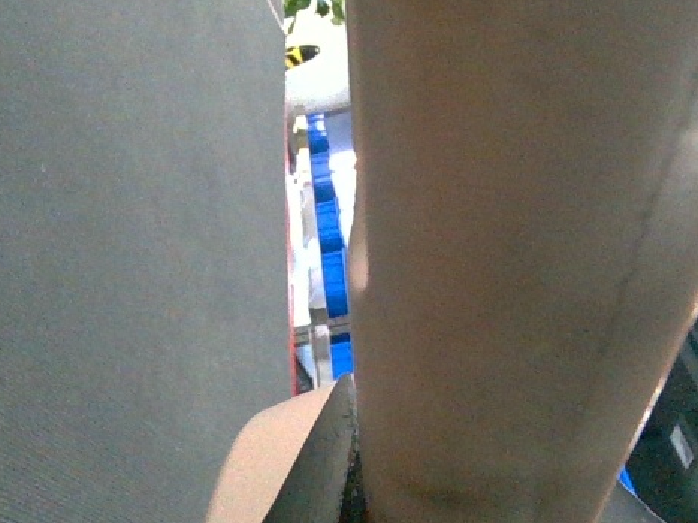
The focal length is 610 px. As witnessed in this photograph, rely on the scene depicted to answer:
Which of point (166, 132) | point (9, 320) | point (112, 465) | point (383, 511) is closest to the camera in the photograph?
point (383, 511)

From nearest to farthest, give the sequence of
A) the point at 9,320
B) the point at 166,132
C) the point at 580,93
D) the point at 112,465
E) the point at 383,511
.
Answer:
the point at 580,93 → the point at 383,511 → the point at 9,320 → the point at 112,465 → the point at 166,132

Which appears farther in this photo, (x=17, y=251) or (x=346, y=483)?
(x=17, y=251)

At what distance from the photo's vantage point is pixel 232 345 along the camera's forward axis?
2.025 ft

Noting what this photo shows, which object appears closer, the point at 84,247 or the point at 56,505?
the point at 56,505

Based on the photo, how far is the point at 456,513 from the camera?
62 millimetres

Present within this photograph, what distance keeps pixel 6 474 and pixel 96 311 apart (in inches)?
4.66

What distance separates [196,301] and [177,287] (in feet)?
0.133

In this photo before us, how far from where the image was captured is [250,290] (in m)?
0.726

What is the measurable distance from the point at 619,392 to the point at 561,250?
0.055 ft

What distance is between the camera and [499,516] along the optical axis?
60mm

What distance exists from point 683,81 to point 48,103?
410mm

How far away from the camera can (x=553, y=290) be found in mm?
47

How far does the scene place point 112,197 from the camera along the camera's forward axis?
0.436m

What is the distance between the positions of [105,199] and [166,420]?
16.5 cm

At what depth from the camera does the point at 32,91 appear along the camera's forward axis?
36.6cm

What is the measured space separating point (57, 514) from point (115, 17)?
15.87 inches

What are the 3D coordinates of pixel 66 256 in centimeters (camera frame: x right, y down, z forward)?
(-16.9, -0.3, 36.1)

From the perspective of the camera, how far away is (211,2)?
84.9 centimetres

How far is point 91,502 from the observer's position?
33.1 centimetres

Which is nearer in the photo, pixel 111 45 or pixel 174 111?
pixel 111 45

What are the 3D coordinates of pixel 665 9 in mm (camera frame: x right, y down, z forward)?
(20, -16, 37)

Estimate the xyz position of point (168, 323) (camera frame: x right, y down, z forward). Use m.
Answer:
(-0.143, 0.049, 0.479)
